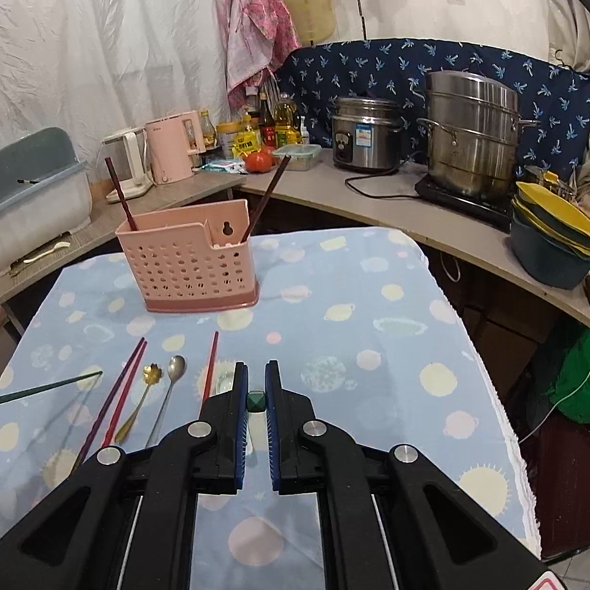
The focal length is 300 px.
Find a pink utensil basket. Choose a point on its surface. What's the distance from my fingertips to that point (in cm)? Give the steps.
Where the fingertips would meet: pixel (260, 381), depth ≈ 12.9 cm
Pink utensil basket: pixel (187, 266), depth ≈ 39.9 cm
Ahead = object depth − fingertip depth = 39.9 − 12.9 = 27.0 cm
Right of the fingertips ≈ -9.9 cm
Down from the fingertips ≈ -8.3 cm
Distance = √(ahead² + right² + down²) = √(27.0² + (-9.9)² + (-8.3)²) = 29.9 cm
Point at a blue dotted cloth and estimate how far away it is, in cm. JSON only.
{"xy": [351, 313], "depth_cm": 39.2}
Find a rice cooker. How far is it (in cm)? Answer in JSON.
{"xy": [365, 133], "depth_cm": 77.2}
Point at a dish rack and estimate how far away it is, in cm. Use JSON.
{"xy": [23, 204], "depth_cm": 52.2}
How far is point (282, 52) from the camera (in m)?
1.016
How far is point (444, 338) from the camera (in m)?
0.325
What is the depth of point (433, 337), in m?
0.330
